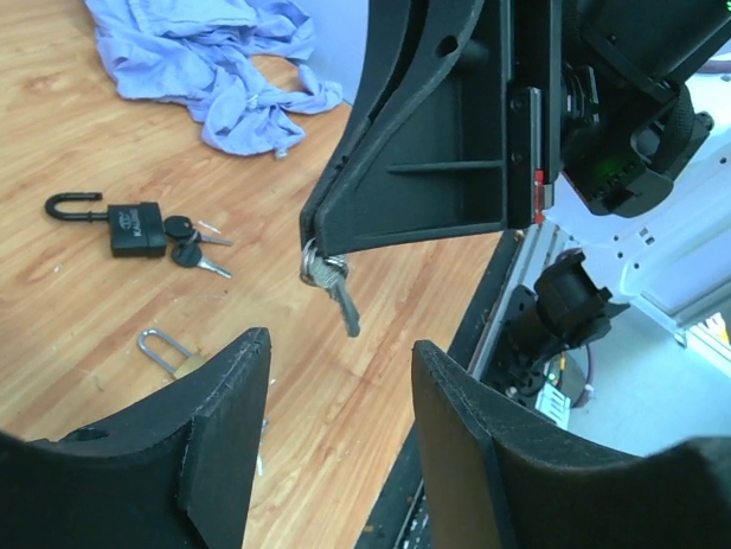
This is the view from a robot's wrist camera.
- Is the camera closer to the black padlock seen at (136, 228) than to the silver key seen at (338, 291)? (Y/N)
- N
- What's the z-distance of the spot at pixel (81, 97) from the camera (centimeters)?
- The spot at pixel (81, 97) has a depth from the camera of 57.6 cm.
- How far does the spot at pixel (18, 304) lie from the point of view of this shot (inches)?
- The spot at pixel (18, 304) has a depth from the camera of 16.1 in.
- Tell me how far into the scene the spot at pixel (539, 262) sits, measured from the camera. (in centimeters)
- In camera coordinates, the spot at pixel (539, 262) has a depth of 79.0 cm.
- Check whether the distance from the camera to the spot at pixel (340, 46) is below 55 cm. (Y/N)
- N
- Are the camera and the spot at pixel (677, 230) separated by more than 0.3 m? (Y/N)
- Y
